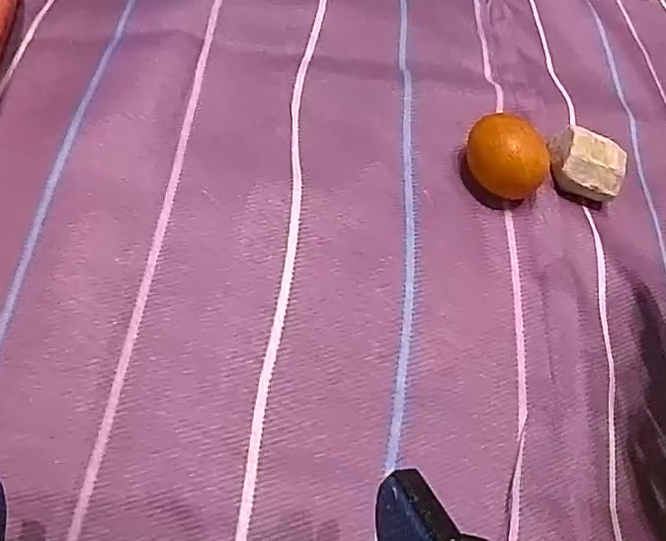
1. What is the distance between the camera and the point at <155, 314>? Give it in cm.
18.5 cm.
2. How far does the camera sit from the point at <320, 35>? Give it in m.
Close to 0.265 m.
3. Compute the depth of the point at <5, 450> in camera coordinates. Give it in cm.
It's roughly 15.3 cm from the lens.
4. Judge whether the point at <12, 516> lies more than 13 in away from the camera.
Nope.
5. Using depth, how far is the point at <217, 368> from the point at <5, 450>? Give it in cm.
Looks like 7.0 cm.
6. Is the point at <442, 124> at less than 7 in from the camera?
Nope.
